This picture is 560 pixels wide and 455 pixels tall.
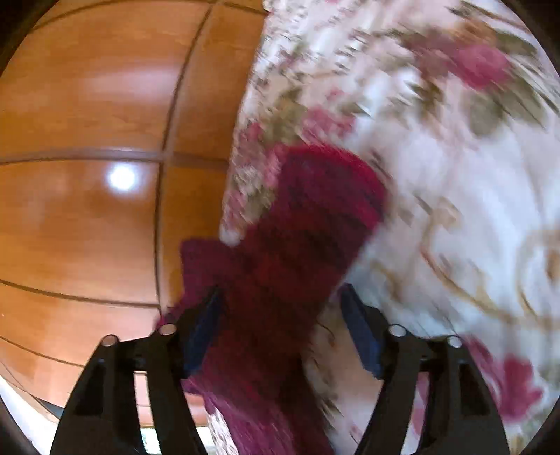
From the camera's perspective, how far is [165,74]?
0.317 m

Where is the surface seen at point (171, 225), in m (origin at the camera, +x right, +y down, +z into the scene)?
(-0.255, -0.029, 0.465)

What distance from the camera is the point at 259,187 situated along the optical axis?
0.296 metres

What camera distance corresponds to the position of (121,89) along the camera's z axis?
28.4 cm

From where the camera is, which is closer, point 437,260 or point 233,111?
point 437,260

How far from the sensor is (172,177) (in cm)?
42.5

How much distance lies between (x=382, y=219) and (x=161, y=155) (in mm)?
450

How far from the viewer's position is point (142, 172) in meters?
0.388

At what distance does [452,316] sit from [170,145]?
0.510 metres

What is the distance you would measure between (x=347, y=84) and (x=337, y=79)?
0.71 inches

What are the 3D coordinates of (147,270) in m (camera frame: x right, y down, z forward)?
(-0.335, 0.083, 0.474)

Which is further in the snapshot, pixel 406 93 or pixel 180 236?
pixel 180 236

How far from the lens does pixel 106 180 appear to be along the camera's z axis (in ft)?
1.152

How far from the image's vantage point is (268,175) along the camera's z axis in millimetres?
272

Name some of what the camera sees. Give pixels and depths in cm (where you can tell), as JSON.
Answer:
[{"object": "bedspread", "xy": [455, 175], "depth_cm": 7.9}, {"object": "sweater", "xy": [308, 217]}]

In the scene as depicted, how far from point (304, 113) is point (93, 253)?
549 millimetres

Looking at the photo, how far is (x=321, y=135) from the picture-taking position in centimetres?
18.9

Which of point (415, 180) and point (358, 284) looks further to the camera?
point (358, 284)
